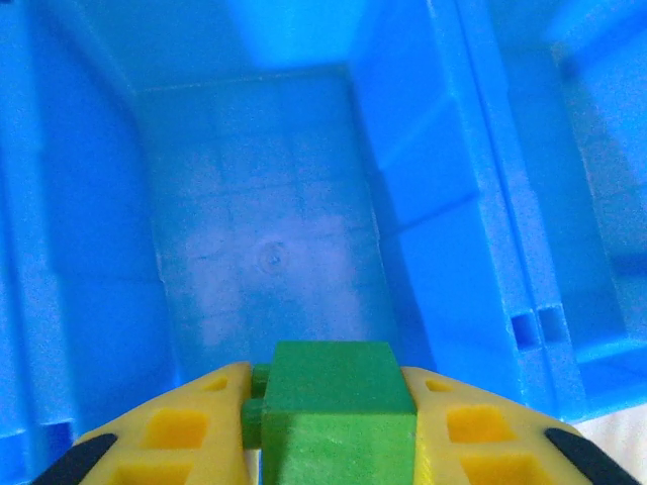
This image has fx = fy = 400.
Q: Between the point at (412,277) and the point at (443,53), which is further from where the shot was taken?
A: point at (412,277)
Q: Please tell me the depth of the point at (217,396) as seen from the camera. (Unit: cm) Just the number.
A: 7.6
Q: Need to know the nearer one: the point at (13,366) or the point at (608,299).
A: point at (13,366)
